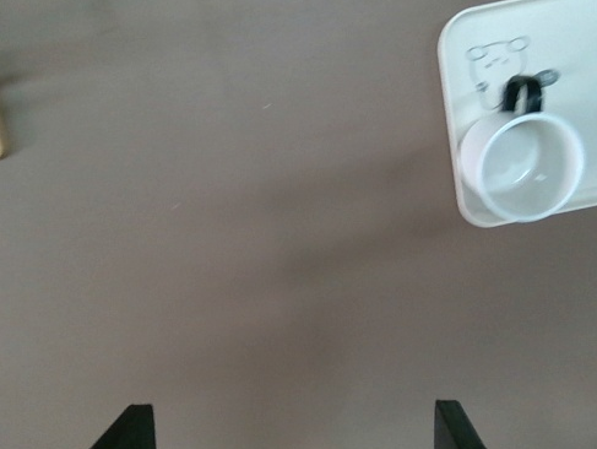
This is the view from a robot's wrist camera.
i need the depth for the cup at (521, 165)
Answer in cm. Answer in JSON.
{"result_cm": 48.8}
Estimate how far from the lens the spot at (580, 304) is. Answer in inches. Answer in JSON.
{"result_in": 20.9}
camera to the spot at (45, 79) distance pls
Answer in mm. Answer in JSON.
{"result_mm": 483}
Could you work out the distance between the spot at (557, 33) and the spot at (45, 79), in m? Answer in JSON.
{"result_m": 0.504}
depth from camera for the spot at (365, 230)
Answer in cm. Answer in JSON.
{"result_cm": 51.6}
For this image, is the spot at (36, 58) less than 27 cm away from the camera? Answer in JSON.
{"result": false}
